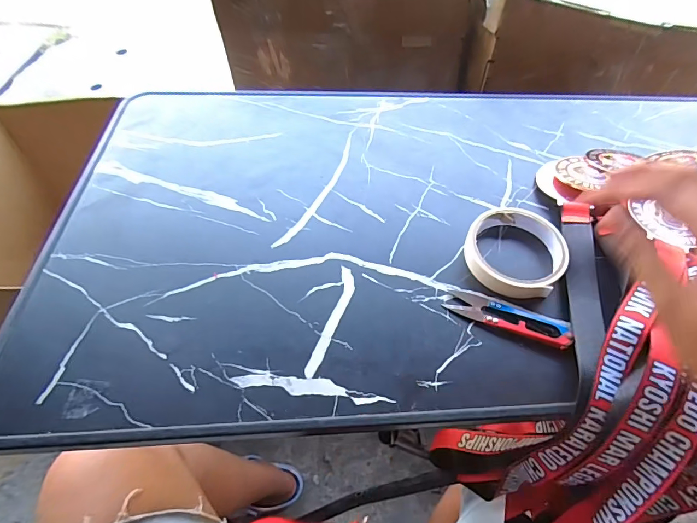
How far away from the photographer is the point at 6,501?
2.307 feet

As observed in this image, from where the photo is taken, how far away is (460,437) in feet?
1.248

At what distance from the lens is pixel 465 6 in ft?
1.995

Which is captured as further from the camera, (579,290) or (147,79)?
(147,79)

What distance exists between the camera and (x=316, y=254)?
0.362 metres

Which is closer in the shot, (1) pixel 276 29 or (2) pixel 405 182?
(2) pixel 405 182

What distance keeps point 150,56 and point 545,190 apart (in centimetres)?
202.7

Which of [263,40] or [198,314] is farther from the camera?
[263,40]

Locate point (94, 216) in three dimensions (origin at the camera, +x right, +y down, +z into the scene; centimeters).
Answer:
(-22.7, -4.1, 39.3)

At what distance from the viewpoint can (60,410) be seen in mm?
294

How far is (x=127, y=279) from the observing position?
35.2 cm

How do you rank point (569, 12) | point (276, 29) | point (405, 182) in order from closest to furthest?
1. point (405, 182)
2. point (569, 12)
3. point (276, 29)

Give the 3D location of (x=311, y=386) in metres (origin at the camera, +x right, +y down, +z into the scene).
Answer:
(-0.025, 0.090, 0.294)

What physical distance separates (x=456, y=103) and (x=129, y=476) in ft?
1.910

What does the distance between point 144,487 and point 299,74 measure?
2.006 ft

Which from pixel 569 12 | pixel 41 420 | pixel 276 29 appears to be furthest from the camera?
pixel 276 29

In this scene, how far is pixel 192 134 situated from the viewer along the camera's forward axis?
18.19 inches

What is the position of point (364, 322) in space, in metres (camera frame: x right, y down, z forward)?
(0.014, 0.049, 0.322)

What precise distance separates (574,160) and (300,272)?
317mm

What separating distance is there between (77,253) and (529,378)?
38.6cm

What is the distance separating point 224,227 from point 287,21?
0.412 m

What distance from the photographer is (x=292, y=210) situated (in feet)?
1.292

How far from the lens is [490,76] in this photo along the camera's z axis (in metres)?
0.594
